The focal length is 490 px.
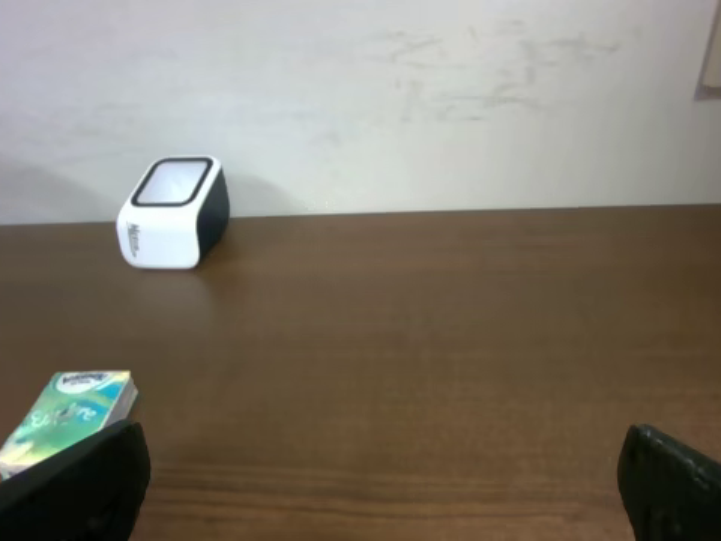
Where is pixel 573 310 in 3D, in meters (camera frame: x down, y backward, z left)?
(0.036, -0.425, -0.189)

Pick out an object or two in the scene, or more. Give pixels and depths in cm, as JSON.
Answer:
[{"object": "small green pack", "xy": [68, 418], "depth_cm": 31.4}, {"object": "pale wall", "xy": [508, 90], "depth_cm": 55.8}, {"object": "white scanner", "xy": [176, 214], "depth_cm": 51.1}]

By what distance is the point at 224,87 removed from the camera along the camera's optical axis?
58.1cm

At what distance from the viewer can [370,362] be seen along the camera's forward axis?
15.09 inches

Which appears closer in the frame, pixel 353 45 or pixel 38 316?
pixel 38 316

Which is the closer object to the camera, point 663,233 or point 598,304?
point 598,304

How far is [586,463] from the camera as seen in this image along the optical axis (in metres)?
0.287

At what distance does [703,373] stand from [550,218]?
0.286 m

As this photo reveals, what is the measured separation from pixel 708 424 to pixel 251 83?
0.548 metres

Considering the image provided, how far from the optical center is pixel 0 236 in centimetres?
65.3

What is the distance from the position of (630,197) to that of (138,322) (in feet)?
1.940

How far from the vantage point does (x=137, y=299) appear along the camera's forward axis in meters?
0.491

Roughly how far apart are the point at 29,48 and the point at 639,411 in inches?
28.17

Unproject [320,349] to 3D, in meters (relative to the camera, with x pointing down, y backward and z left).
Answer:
(0.065, -0.401, 0.032)

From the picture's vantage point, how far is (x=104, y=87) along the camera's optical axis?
1.935 feet

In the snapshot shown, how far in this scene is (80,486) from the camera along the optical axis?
3.02 inches

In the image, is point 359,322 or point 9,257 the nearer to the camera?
point 359,322

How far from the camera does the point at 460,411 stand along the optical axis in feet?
1.089
